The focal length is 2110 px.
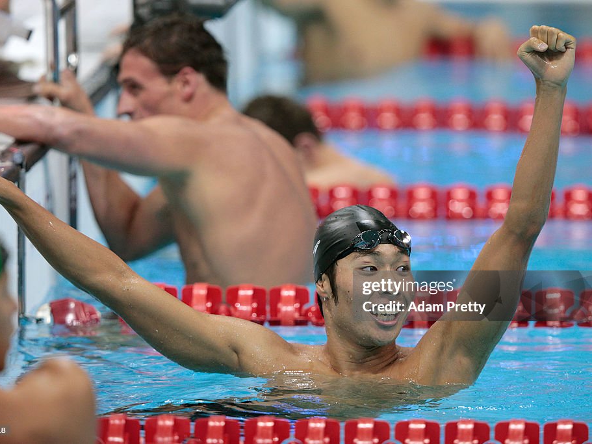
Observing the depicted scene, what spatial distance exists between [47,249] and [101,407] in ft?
3.52

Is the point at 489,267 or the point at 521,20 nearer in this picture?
the point at 489,267

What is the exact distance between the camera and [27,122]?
709 centimetres

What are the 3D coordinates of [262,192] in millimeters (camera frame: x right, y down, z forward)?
(-120, -106, 7664)

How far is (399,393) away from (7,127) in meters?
2.31

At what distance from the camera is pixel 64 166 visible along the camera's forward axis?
8.84 meters

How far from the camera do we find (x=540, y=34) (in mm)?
4502

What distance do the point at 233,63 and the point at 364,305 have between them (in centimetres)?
1209

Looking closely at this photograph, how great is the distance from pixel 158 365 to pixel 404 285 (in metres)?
1.74

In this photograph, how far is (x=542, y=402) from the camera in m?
5.97

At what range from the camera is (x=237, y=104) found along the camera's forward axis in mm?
16905

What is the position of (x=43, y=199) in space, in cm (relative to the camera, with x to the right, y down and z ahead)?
(-96, -9, 800)

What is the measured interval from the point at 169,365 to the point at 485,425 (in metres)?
1.65

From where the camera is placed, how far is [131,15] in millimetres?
11629

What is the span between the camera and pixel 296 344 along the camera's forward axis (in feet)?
18.1

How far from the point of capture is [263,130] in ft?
27.1

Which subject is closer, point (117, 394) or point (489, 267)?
point (489, 267)

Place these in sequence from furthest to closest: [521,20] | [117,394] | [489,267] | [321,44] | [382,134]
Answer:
1. [521,20]
2. [321,44]
3. [382,134]
4. [117,394]
5. [489,267]

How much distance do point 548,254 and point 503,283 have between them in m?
5.10

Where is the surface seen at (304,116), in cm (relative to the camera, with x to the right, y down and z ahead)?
(4, -56, 1107)

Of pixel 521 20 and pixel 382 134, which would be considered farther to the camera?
pixel 521 20

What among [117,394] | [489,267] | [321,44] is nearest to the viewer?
[489,267]

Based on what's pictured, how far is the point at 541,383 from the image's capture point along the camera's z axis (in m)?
6.31
